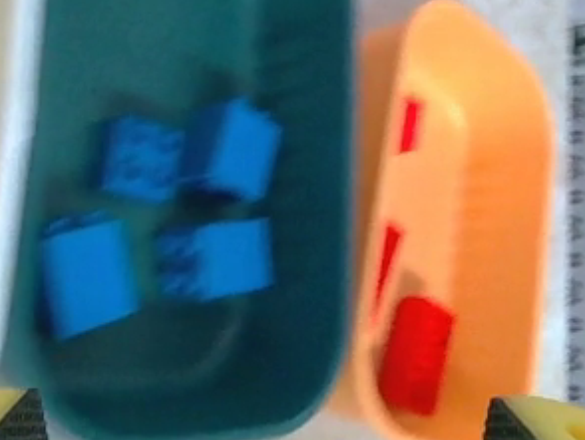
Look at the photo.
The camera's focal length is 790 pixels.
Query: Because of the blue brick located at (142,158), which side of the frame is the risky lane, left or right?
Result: left
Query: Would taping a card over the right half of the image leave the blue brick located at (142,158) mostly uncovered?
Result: yes
